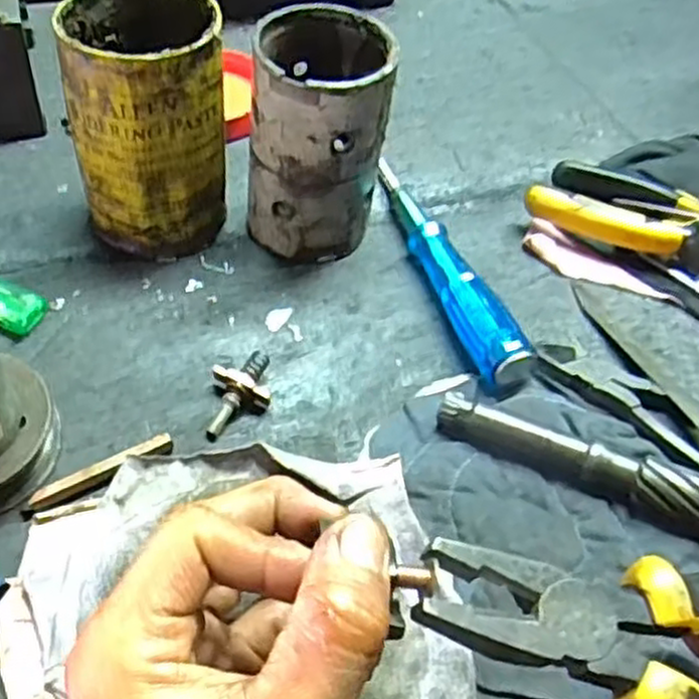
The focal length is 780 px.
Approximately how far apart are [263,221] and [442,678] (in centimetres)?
24.4

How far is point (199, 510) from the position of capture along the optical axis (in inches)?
8.67

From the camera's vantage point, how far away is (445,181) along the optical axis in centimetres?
48.0

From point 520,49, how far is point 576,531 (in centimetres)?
40.7

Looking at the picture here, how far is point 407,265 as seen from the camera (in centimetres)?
43.1

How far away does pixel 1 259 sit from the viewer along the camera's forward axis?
0.402 meters

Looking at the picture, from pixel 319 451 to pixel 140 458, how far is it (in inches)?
3.13

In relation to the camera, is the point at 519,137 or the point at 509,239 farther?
the point at 519,137

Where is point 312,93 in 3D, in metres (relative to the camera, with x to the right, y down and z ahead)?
(-0.017, -0.112, 0.346)

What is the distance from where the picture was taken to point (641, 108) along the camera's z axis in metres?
0.559

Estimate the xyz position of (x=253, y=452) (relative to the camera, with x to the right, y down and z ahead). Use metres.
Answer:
(-0.041, 0.044, 0.327)

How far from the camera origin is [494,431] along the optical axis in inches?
13.45

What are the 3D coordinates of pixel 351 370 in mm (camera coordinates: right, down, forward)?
(0, 11, 379)

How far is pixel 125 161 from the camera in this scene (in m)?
0.369

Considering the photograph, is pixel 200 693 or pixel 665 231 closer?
pixel 200 693

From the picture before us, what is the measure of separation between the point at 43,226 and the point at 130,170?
0.083 metres

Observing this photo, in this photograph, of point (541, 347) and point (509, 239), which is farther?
point (509, 239)

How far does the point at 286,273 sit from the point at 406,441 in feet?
0.399

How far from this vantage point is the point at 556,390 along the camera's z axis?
37.3 cm

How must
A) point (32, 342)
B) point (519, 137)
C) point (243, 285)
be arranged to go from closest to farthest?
point (32, 342)
point (243, 285)
point (519, 137)

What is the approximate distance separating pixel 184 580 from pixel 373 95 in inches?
9.41

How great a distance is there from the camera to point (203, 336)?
0.380 m

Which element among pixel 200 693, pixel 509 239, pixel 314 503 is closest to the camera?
pixel 200 693
